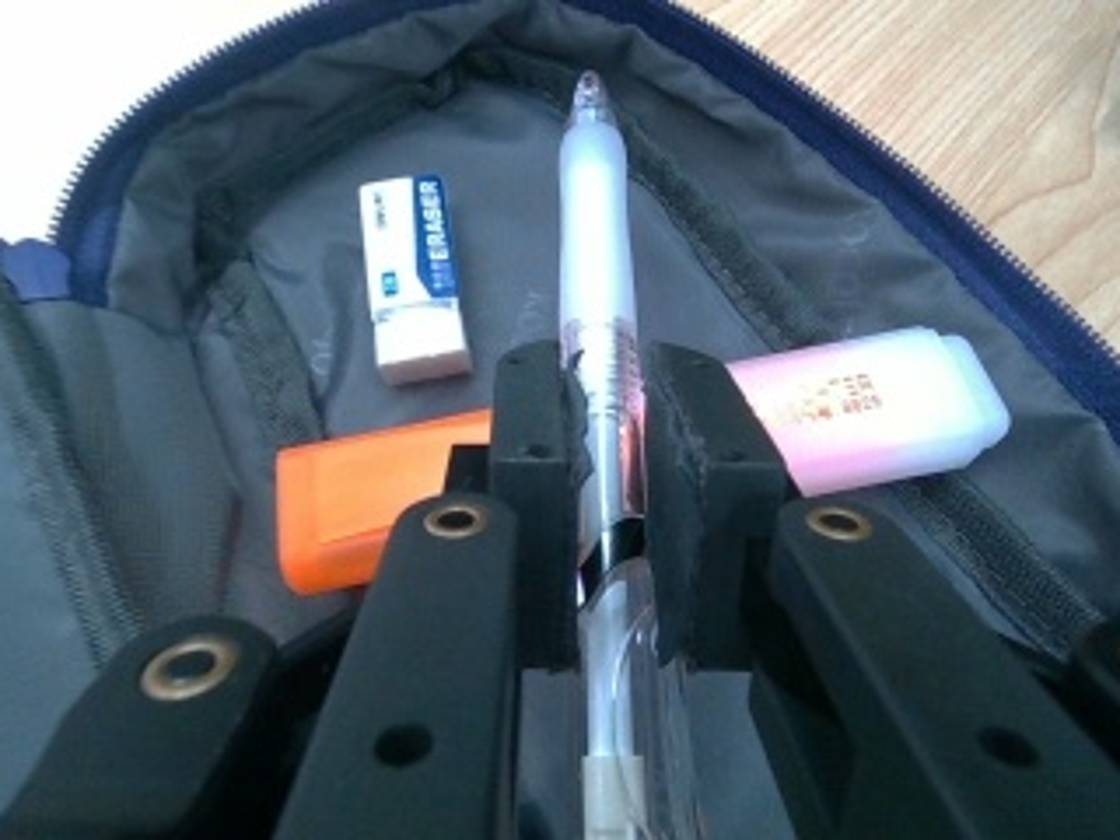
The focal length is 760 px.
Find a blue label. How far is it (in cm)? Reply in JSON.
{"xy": [435, 225], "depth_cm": 15.4}
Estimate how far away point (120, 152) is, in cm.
14.2
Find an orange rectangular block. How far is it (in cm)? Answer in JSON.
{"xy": [358, 502], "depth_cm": 11.8}
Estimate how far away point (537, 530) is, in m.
0.08
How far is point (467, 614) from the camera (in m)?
0.06
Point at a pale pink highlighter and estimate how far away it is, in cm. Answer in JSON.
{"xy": [880, 411], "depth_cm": 12.4}
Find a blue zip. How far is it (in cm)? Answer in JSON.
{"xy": [89, 229], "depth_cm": 14.0}
